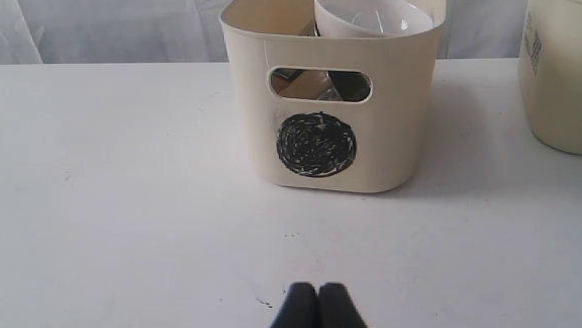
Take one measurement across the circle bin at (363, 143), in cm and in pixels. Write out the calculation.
Physical size ≈ 15.5 cm
Opposite edges: (232, 78), (430, 78)
Size in pixels = 430 - 232 = 198 px
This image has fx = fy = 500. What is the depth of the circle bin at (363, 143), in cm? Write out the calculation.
Depth = focal length · physical size / size in pixels = 500 · 15.5 / 198 = 39.1 cm
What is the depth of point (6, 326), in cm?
32.5
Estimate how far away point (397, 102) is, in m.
0.38
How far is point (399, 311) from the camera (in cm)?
32.8
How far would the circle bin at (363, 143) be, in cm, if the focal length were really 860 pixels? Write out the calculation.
Depth = focal length · physical size / size in pixels = 860 · 15.5 / 198 = 67.3 cm
